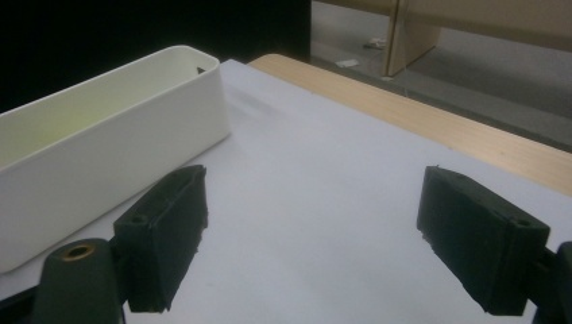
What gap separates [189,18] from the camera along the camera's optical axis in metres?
1.119

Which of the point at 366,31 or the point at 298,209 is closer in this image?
the point at 298,209

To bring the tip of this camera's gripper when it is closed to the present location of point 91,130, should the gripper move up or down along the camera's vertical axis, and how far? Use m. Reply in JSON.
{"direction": "up", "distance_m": 0.033}

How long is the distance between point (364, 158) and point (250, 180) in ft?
0.422

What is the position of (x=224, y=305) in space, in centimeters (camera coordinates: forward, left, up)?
(22.5, 4.7, -11.1)

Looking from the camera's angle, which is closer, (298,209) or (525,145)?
(298,209)

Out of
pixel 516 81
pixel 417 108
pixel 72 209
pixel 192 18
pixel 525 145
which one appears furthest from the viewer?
pixel 516 81

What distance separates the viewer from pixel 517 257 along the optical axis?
64 mm

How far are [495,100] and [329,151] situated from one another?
163.2 cm

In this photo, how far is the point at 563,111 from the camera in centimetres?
143.7

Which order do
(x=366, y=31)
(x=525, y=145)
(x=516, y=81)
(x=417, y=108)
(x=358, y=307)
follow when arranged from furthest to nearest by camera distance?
(x=366, y=31), (x=516, y=81), (x=417, y=108), (x=525, y=145), (x=358, y=307)

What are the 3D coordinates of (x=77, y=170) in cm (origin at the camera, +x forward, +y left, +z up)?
(25.5, 18.2, -0.8)

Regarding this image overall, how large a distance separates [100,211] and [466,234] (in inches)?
12.49

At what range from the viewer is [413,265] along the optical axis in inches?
9.24

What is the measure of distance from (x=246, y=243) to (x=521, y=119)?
167.4 cm

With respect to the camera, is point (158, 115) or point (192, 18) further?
point (192, 18)

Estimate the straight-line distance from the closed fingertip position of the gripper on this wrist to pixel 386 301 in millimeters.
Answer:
158

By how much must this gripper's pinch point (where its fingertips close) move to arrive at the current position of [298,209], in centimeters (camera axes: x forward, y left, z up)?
(17.1, -0.4, -4.0)

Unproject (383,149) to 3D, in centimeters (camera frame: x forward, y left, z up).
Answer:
(33.4, -11.2, 1.4)

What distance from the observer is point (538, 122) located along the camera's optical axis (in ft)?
4.563

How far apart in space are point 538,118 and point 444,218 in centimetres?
179.4

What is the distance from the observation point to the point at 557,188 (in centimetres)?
29.6

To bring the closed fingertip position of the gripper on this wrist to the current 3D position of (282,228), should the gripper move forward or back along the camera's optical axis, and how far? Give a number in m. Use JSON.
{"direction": "forward", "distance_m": 0.157}

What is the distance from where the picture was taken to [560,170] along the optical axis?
31.2 cm

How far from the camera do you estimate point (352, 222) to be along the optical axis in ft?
0.882

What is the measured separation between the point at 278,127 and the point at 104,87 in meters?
0.203

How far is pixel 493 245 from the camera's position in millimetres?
68
